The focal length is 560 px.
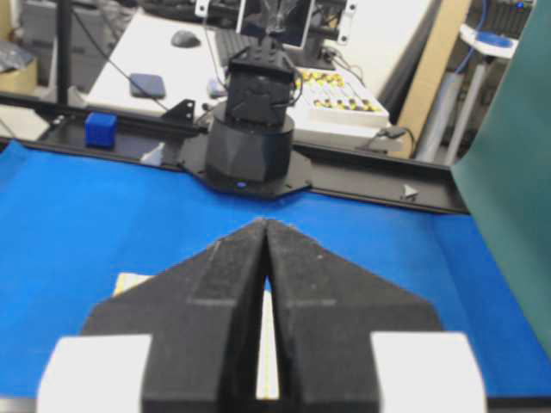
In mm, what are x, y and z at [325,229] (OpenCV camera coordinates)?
(66, 18, 695)

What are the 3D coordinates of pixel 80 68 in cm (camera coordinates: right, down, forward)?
(-86.6, -66.2, 253.0)

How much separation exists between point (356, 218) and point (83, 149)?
378 millimetres

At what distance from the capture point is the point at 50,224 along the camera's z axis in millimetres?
601

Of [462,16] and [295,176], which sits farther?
[462,16]

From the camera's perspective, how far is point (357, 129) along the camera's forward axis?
101.9cm

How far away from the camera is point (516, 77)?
57.2cm

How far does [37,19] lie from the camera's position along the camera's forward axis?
8.742 ft

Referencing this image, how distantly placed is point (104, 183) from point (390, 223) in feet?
1.212

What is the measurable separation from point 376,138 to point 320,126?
0.103 meters

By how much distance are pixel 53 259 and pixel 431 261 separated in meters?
0.423

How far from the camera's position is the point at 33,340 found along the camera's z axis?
0.457 m

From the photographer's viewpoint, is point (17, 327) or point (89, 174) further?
point (89, 174)

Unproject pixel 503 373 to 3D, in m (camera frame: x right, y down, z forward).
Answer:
(0.213, 0.147, 0.515)

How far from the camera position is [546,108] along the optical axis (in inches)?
20.35

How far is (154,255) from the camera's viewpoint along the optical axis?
0.585m

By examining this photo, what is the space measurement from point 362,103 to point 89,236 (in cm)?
65.0

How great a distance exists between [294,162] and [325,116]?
0.240m

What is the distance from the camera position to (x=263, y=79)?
2.171ft

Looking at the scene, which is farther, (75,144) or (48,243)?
(75,144)

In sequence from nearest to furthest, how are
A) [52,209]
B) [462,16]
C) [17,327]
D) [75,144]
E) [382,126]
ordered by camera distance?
[17,327] → [52,209] → [75,144] → [382,126] → [462,16]

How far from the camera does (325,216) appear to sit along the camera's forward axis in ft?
2.373

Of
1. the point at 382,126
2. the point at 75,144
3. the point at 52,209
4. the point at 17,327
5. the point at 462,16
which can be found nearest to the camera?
the point at 17,327
